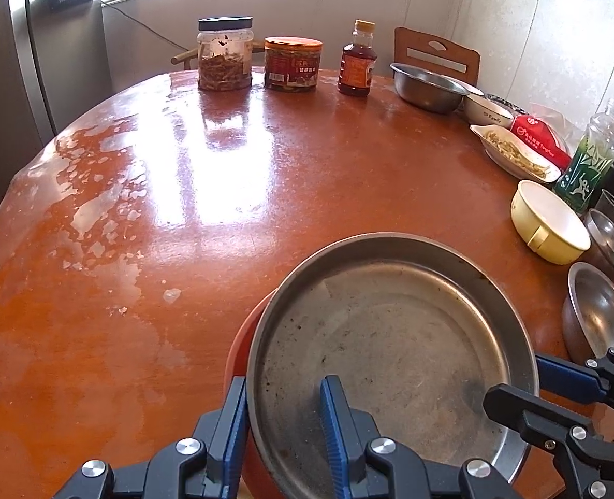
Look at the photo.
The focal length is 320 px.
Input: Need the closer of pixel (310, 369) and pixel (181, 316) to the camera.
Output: Pixel (310, 369).
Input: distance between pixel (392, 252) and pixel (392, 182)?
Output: Roughly 204 mm.
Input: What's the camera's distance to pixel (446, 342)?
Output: Roughly 145 mm.
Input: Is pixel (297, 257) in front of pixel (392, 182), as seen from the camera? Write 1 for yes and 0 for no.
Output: 1
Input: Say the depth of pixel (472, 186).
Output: Roughly 372 mm.
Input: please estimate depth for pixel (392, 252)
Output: Roughly 156 mm.
